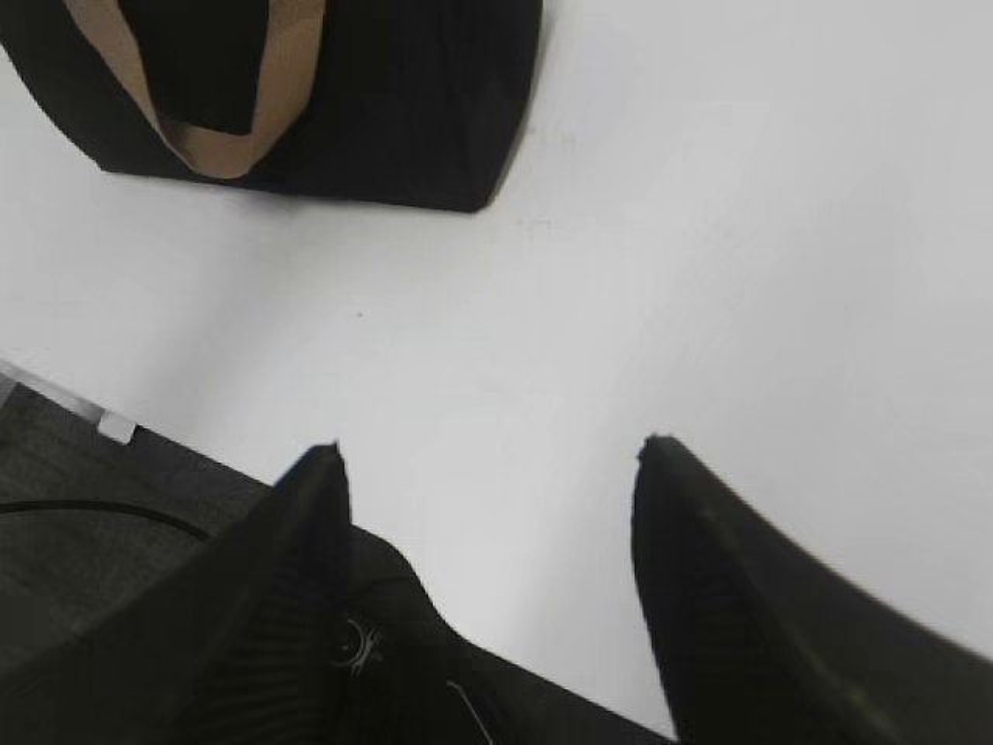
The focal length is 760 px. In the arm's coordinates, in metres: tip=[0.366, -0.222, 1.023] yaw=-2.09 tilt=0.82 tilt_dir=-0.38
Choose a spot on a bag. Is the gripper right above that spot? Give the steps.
Bag: at (391, 101)
Going straight down, the gripper lands at: (559, 599)
Error right in the image ≈ -0.065 m
Error up in the image ≈ 0.212 m
Image right, in the arm's axes = (cos(yaw), sin(yaw)) = (cos(-2.09), sin(-2.09)) = (-0.496, -0.868)
Image up, in the arm's axes = (-sin(yaw), cos(yaw)) = (0.868, -0.496)
Move = error right × image right + error up × image up = -0.065 × (-0.496, -0.868) + 0.212 × (0.868, -0.496) = (0.216, -0.049) m
Target = tip + move = (0.366, -0.222) + (0.216, -0.049) = (0.582, -0.271) m
Length of the move = √(0.216² + (-0.049)²) = 0.221 m
Lined up (within 0.02 m)? 0.221 ≥ 0.02, so no
